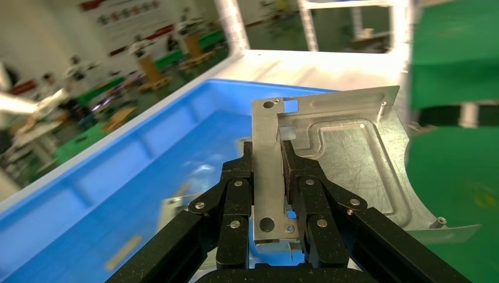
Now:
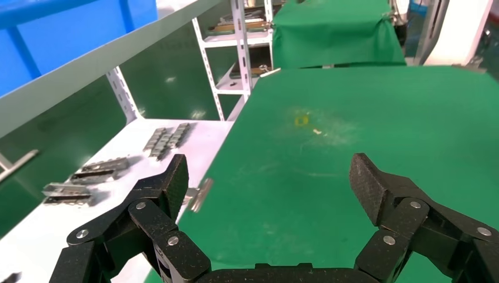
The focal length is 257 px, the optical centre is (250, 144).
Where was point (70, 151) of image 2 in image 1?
hidden
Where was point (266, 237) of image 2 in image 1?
out of view
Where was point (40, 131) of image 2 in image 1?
hidden
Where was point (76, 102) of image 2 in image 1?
hidden
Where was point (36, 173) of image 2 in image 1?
hidden
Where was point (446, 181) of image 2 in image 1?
out of view
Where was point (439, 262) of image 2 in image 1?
on the gripper
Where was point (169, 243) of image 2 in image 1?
on the gripper
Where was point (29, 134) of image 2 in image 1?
hidden
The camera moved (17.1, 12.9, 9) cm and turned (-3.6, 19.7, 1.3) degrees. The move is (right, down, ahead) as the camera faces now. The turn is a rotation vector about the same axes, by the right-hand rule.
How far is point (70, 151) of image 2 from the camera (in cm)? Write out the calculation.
Match in image 1: hidden, so can't triangulate
Estimated depth ≈ 230.2 cm
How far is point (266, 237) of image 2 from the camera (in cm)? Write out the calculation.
Match in image 1: out of view, so can't triangulate
Estimated depth ≈ 38.1 cm
